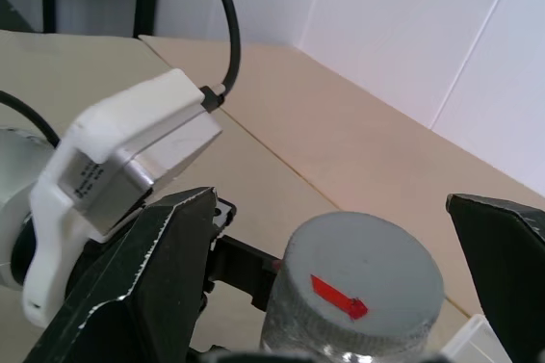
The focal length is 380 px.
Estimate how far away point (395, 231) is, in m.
0.12
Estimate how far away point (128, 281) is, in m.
0.06
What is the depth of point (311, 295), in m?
0.10
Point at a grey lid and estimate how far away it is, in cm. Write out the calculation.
Location: (362, 254)
Endpoints: (285, 255), (440, 305)
Size in the image = √((440 - 285)² + (305 - 255)²) = 163 px
True size ≈ 4.5 cm
Depth = focal length · true size / size in the image = 380 · 4.5 / 163 = 10.5 cm
